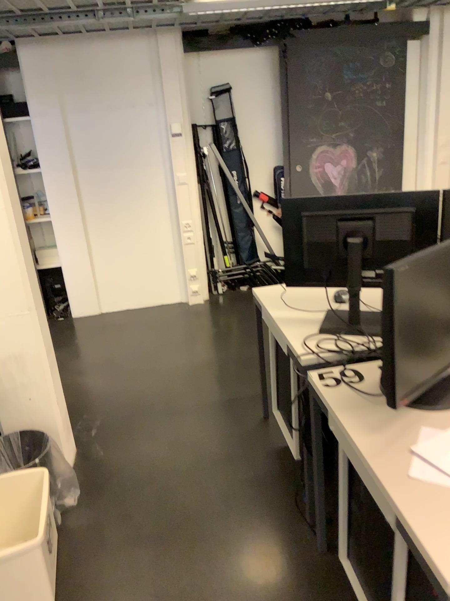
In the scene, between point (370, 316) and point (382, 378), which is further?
point (370, 316)

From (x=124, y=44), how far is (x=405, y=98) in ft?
7.78

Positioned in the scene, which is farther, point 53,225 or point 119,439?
point 53,225

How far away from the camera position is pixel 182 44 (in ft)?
12.6

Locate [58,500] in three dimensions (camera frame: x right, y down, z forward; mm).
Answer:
(-679, 845, 2041)

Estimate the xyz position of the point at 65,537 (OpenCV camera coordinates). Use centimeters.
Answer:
(-64, 98, 200)

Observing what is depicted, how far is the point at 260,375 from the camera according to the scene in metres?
2.64

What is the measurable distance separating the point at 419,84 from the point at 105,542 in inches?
163

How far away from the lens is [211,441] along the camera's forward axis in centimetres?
251

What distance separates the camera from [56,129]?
3.87m

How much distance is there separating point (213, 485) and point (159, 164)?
2.71 meters

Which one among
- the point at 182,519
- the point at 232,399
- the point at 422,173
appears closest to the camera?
the point at 182,519

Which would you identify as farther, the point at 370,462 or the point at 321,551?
the point at 321,551

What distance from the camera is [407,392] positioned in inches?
49.5

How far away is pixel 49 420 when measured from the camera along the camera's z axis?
224cm

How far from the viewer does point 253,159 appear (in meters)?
4.52

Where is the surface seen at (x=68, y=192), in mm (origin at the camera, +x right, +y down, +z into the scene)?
(-1263, -820, 4027)

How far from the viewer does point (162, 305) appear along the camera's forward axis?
4449 mm

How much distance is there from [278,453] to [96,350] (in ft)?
5.94

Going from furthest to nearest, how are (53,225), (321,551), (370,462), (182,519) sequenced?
1. (53,225)
2. (182,519)
3. (321,551)
4. (370,462)

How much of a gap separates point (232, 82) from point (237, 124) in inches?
13.6

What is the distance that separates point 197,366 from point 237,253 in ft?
5.50

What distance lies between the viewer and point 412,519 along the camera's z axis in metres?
1.00
